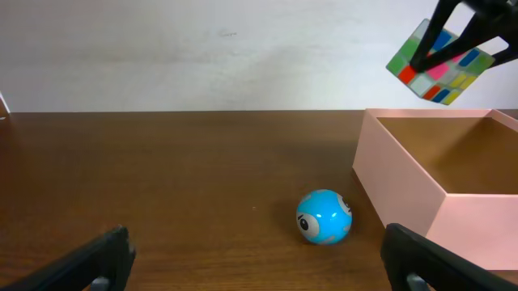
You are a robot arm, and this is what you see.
Q1. Given that the multicoloured puzzle cube at [438, 84] won't move, must the blue ball go left or right to reach it?
A1. right

Q2. The blue ball won't move. To reach it, does the multicoloured puzzle cube at [438, 84] go up or down in the image?
A2. down

Q3. Would a 200 mm forward shift leave the gripper's fingertips short of the blue ball? Yes or no?
A3. No

Q4. Would the fingertips go beyond being level with the multicoloured puzzle cube at [438, 84] if the gripper moved 270 mm the way it points? Yes or no?
A4. Yes

